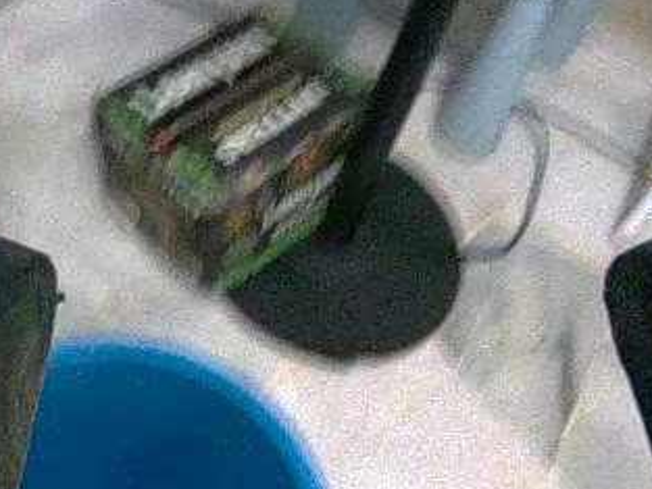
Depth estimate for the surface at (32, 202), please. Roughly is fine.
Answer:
Around 87cm
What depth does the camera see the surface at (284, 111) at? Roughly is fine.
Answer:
Around 80cm
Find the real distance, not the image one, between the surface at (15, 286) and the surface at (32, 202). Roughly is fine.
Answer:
Around 84cm
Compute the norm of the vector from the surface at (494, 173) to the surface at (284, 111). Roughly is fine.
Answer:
Around 33cm
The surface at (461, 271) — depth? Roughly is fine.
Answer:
Around 92cm
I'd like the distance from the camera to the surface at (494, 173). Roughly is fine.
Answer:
Around 103cm
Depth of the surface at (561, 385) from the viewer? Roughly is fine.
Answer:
Around 89cm
